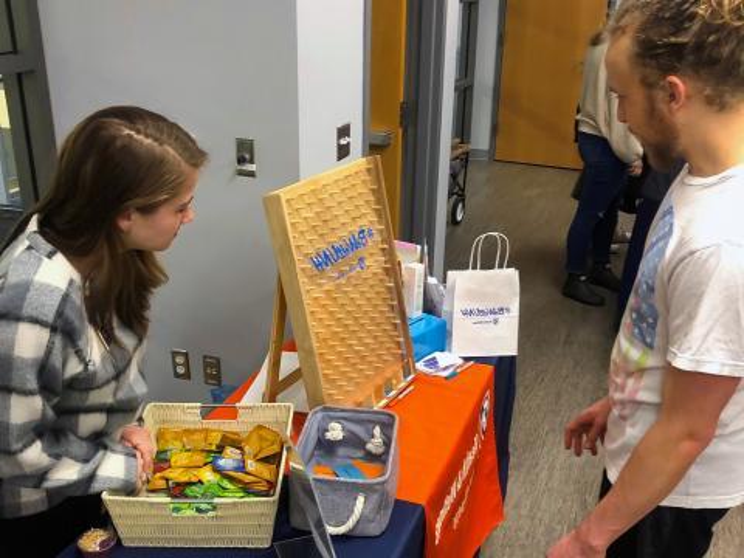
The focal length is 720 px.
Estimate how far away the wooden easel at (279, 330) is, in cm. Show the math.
Opposite edges: (279, 274), (266, 402)
True span ≈ 26.0 cm
Span in pixels = sqrt((279 - 266)^2 + (402 - 274)^2) = 129 px
Distance = focal length * true span / span in pixels = 720 * 26.0 / 129 = 145.1 cm
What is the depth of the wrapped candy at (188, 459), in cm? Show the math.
Opposite edges: (169, 459), (206, 459)
True span ≈ 6.2 cm
Span in pixels = 206 - 169 = 37 px
Distance = focal length * true span / span in pixels = 720 * 6.2 / 37 = 120.6 cm
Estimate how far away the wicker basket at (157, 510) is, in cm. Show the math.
Opposite edges: (103, 495), (279, 495)
True span ≈ 27.7 cm
Span in pixels = 279 - 103 = 176 px
Distance = focal length * true span / span in pixels = 720 * 27.7 / 176 = 113.3 cm
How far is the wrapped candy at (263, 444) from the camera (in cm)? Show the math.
Opposite edges: (242, 442), (283, 442)
True span ≈ 7.4 cm
Span in pixels = 283 - 242 = 41 px
Distance = focal length * true span / span in pixels = 720 * 7.4 / 41 = 130.0 cm
